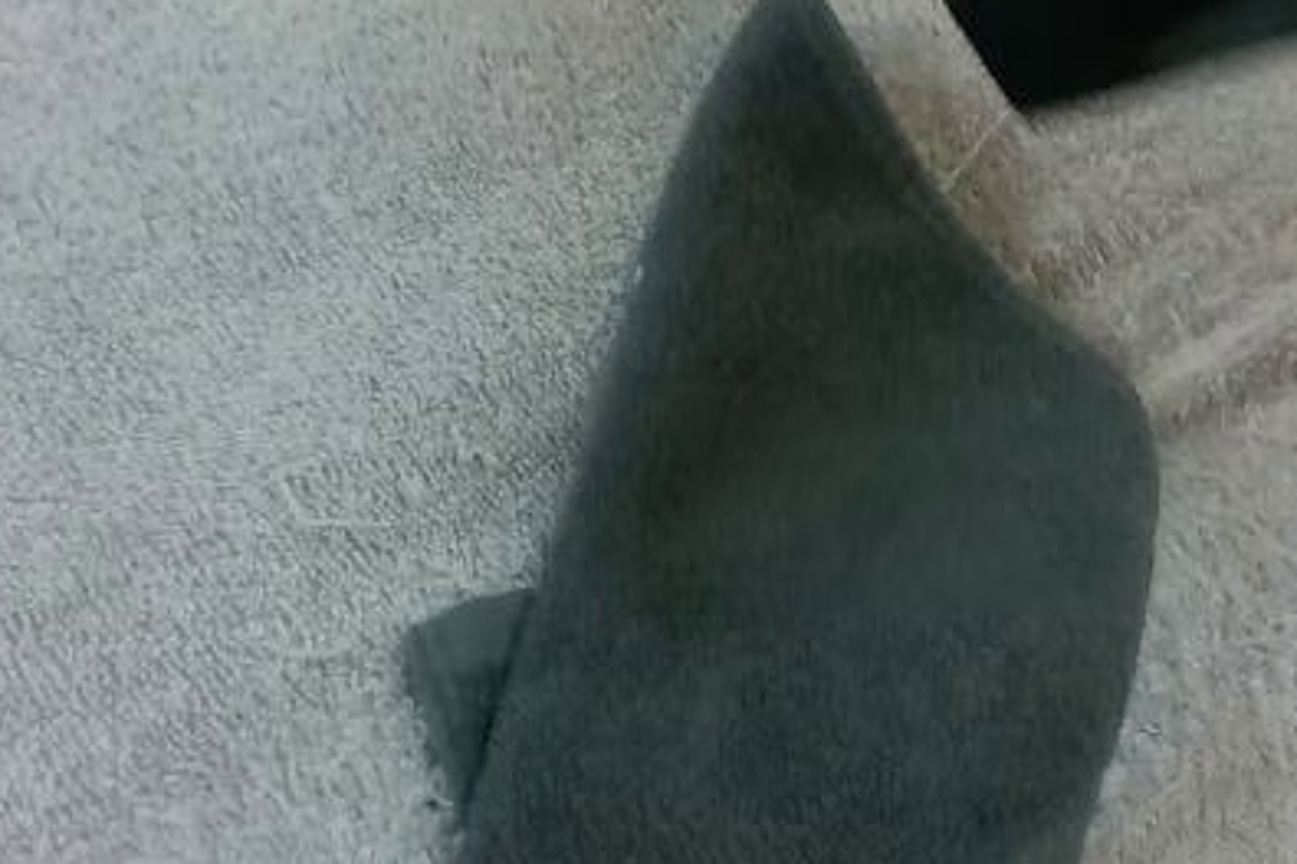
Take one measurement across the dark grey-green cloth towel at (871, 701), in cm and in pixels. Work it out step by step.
Actual size ≈ 12.3 cm
Edge pixels: (471, 623), (1106, 748)
Apparent size = sqrt((1106 - 471)^2 + (748 - 623)^2) = 647 px
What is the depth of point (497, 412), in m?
0.385
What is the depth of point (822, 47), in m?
0.448
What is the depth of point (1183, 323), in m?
0.446
